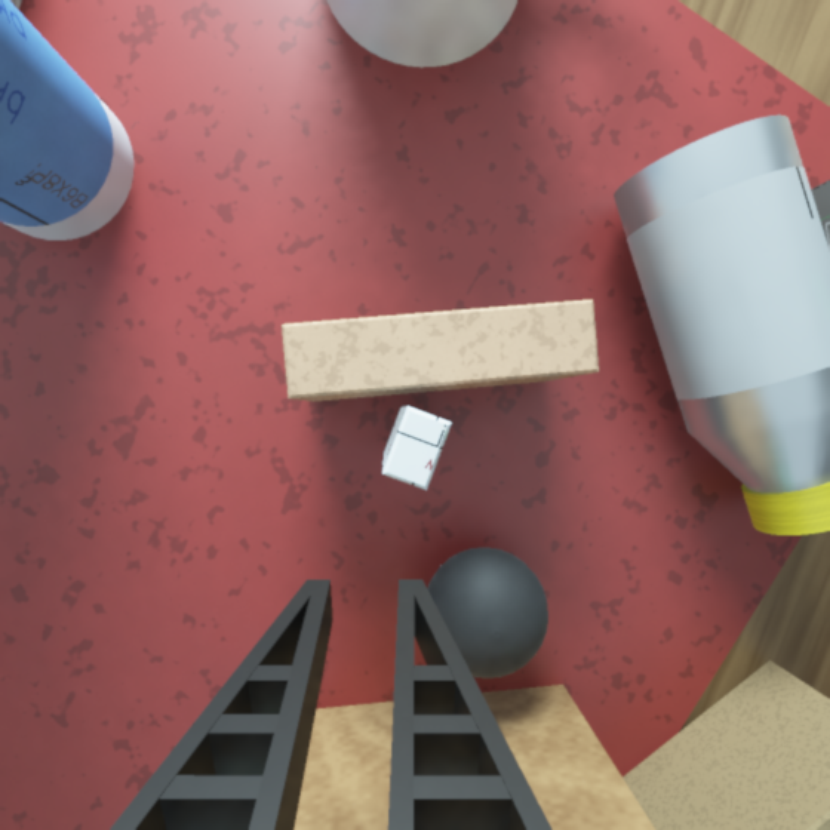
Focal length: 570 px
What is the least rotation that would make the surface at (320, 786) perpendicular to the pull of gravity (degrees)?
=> 90
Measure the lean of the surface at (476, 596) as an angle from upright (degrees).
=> 55
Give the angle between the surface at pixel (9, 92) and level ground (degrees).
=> 90
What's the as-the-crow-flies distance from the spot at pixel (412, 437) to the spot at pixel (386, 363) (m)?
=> 0.025
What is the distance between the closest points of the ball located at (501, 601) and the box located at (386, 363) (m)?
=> 0.053
